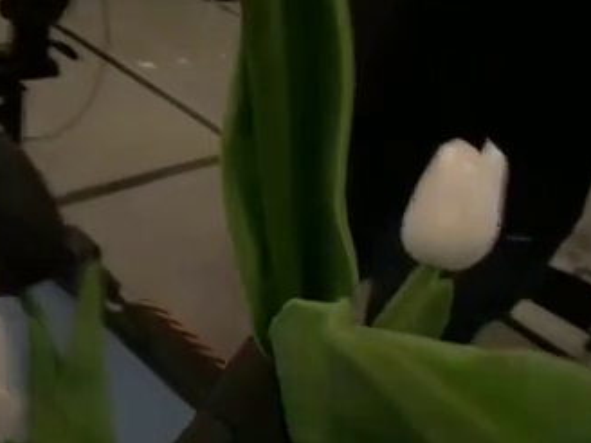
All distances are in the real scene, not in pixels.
Can you estimate how far pixel <204, 63> is from pixel <298, 51>? Tell me briefly. -> Straight line: 12 ft.
Figure out whether pixel <190, 139> or pixel <298, 51> is nearer the camera. Tell me briefly. -> Pixel <298, 51>.
Estimate the real-world distance between pixel <190, 139> and pixel <287, 398>. Tell me briefly. -> 9 ft or so.
Compute the depth of pixel <89, 40> in camera coordinates. Tell me briefly. -> Close to 11 ft.
Range to pixel <204, 63>? Tell me briefly. -> Approximately 12 ft.
what is distance of pixel <564, 319> to the camera
Tell me briefly. -> Estimated at 8 ft.
Guess how far pixel <159, 195> is from the lens. Tell me briefly. -> It's about 8 ft away.
